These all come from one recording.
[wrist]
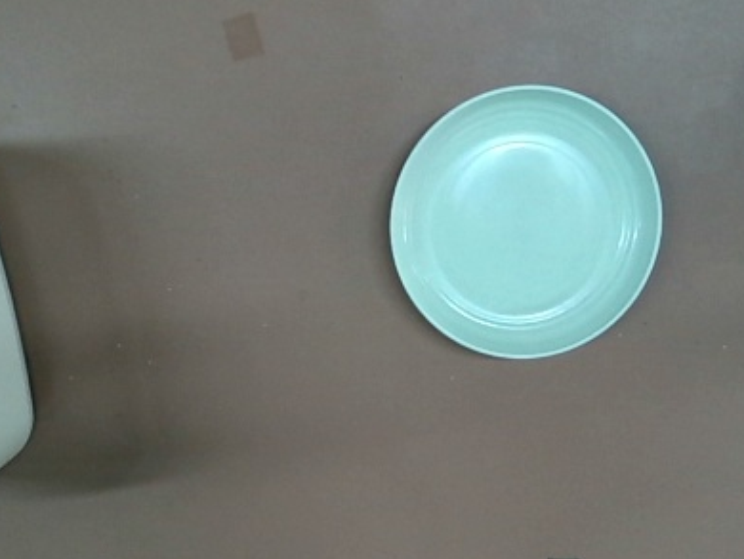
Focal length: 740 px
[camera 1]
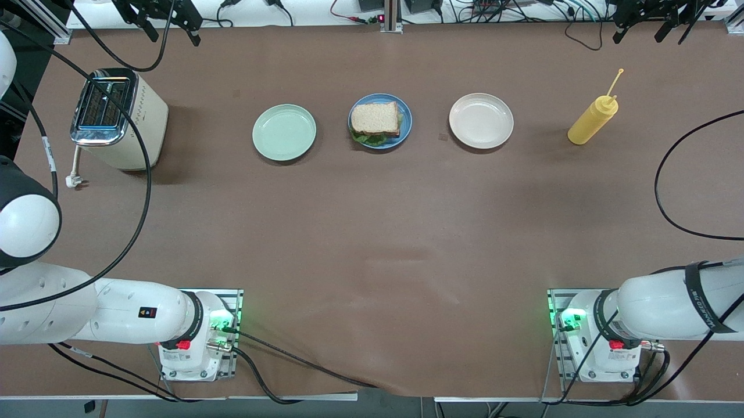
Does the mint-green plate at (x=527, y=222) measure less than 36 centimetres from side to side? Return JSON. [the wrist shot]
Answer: {"value": true}
